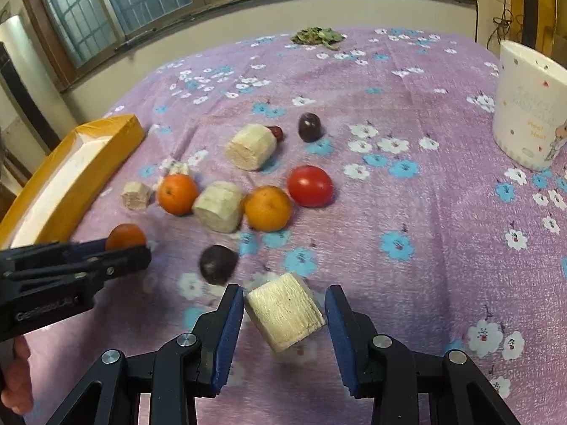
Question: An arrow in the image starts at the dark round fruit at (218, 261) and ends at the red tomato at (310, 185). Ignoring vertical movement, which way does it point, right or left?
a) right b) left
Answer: a)

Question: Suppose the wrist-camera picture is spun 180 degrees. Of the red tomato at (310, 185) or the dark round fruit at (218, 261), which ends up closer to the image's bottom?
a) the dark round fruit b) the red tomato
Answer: b)

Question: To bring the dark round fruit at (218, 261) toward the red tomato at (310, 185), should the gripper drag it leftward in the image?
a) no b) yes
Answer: a)

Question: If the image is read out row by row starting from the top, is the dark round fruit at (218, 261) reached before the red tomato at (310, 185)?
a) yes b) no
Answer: b)

